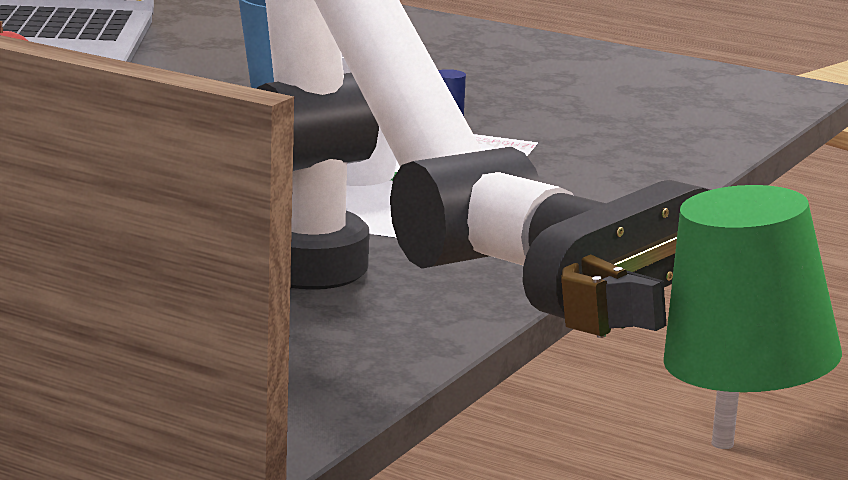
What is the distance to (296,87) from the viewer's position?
1.37m

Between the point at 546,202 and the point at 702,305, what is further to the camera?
the point at 546,202

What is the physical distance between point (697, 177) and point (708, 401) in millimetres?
1124

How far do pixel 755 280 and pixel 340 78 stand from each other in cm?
46.7

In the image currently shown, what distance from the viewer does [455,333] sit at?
1.34 metres

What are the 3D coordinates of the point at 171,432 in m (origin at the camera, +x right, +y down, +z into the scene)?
(-0.134, 0.102, 1.095)

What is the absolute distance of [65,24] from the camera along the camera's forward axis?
77.73 inches

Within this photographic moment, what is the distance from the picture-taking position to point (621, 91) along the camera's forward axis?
74.10 inches

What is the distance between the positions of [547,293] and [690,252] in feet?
0.27

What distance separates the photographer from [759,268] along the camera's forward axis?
0.99m

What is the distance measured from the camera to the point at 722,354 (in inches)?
39.34

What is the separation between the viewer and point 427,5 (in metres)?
4.70

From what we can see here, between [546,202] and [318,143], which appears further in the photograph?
[318,143]

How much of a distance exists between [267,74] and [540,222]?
2.381 ft

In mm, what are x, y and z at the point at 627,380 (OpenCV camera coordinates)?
(275, 190, 2792)

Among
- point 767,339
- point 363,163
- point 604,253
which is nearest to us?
point 767,339

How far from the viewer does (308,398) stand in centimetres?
123.5
